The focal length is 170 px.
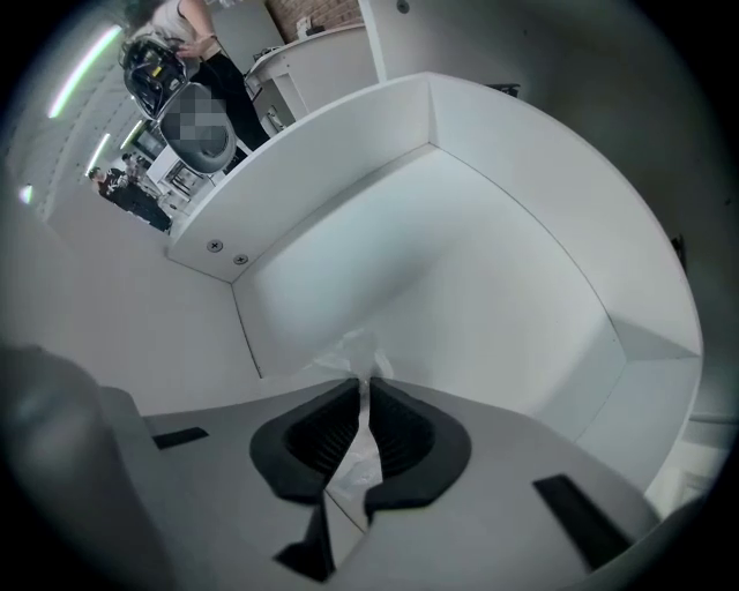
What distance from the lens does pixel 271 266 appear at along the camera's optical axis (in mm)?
164

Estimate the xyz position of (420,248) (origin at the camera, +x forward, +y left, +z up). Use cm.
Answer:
(13.9, -4.2, 3.6)

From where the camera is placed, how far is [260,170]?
0.347 feet

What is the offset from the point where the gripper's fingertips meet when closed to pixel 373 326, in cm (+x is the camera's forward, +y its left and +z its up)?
(3.4, -1.0, 2.5)

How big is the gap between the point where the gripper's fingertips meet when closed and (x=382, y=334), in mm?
40

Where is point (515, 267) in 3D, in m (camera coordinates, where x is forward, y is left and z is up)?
(0.120, -0.122, 0.021)

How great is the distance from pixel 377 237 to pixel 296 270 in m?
0.08

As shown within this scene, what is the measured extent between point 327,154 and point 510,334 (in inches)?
8.33

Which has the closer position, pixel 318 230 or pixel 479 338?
pixel 479 338

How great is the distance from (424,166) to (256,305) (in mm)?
224

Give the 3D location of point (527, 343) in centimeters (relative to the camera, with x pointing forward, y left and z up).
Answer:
(10.7, -12.5, -4.0)

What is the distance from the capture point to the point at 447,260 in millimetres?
133

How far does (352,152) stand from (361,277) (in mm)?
117

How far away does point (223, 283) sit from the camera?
16.1 centimetres

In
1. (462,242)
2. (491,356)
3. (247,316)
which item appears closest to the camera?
(491,356)

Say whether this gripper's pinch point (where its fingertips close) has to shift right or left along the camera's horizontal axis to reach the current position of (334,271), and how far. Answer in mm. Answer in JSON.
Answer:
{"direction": "left", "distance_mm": 24}

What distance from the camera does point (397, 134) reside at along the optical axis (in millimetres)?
138

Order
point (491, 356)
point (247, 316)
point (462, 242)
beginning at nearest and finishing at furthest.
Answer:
point (491, 356), point (462, 242), point (247, 316)

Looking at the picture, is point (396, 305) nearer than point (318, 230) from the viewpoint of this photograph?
Yes

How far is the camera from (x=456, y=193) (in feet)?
0.47

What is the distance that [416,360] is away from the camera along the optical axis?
5.02 inches

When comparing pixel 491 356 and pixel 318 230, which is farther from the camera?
pixel 318 230

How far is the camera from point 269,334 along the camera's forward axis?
5.94 inches

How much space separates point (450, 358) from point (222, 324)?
203 mm

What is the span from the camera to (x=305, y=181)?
13.6 centimetres

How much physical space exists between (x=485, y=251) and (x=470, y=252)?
0.045 ft
